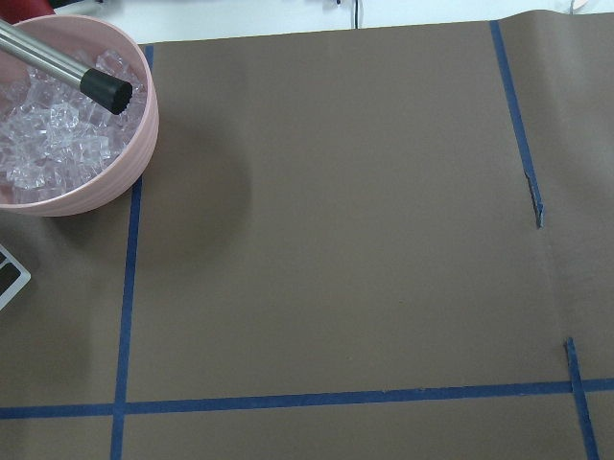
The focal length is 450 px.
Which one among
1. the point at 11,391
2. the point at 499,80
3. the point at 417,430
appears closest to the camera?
the point at 417,430

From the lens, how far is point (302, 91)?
49.0cm

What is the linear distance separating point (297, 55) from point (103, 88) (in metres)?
0.22

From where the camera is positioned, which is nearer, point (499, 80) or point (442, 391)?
point (442, 391)

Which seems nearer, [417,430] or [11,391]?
[417,430]

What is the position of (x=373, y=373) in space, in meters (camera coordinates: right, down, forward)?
(0.059, 0.125, 0.395)

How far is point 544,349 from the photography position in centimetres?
39.4

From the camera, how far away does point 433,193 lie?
1.462ft

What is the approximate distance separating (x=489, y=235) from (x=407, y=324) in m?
0.12

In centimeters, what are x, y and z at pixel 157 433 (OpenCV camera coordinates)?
(-13.0, 17.5, 38.6)

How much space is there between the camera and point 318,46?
50.8 centimetres

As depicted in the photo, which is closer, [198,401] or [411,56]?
[198,401]

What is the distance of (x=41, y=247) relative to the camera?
44.5 centimetres

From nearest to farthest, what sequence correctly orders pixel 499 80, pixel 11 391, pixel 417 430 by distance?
pixel 417 430, pixel 11 391, pixel 499 80

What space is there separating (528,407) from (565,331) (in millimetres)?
77

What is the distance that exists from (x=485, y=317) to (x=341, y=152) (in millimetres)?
213

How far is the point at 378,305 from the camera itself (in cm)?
41.3

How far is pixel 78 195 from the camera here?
0.36 m

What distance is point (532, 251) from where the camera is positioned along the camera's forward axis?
1.387ft

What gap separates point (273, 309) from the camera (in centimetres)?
41.6

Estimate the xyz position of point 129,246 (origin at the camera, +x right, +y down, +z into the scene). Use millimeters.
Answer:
(-175, 14, 442)

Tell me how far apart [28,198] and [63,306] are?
105 mm

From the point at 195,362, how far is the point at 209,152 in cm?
21.3
